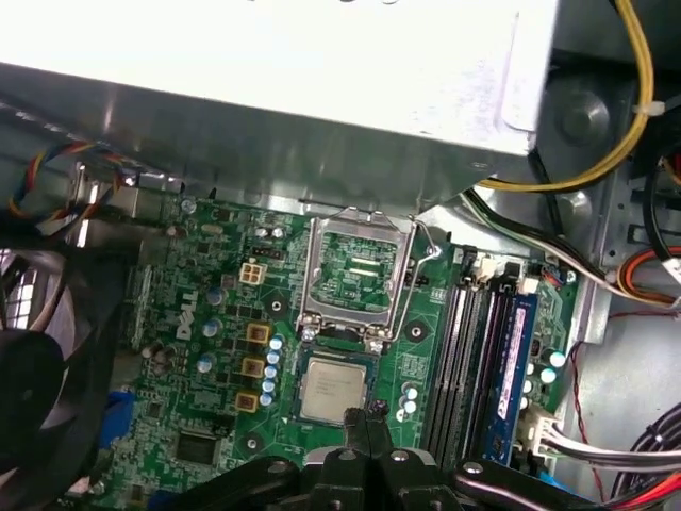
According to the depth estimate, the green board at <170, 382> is 22 centimeters from the camera.
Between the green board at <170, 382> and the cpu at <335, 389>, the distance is 9 centimeters.
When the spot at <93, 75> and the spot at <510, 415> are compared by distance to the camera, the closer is the spot at <93, 75>.
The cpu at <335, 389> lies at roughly 22 centimeters from the camera.
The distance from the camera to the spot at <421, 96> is 8 centimeters.
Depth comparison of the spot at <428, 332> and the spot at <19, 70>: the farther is the spot at <428, 332>.
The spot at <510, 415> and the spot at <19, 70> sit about 21 centimeters from each other.
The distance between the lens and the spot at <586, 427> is 24 centimeters.
